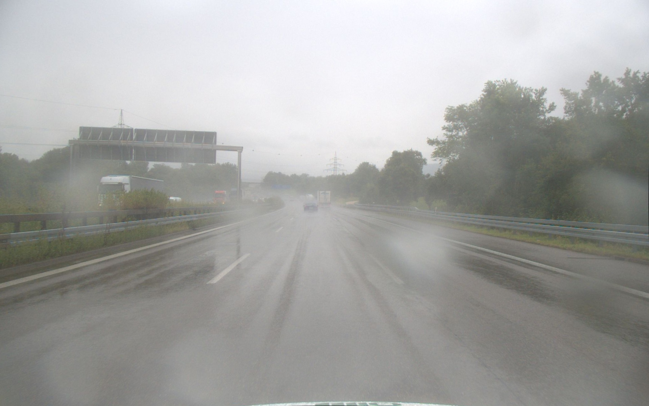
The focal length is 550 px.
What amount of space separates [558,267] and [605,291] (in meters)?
3.51

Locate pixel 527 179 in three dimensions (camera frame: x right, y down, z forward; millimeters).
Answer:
(19318, -1858, 53472)

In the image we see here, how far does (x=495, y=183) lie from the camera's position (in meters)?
58.0

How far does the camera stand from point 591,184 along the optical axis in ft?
137

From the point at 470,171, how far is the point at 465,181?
1.59 metres

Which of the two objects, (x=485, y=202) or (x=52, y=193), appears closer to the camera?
(x=52, y=193)

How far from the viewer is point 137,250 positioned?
1686cm

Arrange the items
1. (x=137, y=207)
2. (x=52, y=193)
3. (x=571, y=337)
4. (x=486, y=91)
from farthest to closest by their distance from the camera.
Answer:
(x=486, y=91) > (x=137, y=207) > (x=52, y=193) > (x=571, y=337)

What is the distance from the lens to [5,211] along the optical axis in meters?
15.0

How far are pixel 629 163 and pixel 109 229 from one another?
1614 inches

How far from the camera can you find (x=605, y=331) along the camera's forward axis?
6.56m

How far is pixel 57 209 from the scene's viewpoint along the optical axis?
1616 centimetres

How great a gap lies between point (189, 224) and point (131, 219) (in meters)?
8.07

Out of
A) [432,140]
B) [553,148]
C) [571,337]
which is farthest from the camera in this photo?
[432,140]

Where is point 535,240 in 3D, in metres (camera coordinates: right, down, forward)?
(8.17, 1.53, 21.65)

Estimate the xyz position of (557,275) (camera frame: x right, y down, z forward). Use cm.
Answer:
(482, 153, 1156)

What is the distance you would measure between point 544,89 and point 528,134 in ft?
42.4

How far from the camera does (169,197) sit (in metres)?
27.0

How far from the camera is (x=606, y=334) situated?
21.3ft

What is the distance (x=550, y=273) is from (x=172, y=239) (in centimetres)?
1480

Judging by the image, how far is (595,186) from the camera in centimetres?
4176

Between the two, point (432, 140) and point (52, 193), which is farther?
point (432, 140)
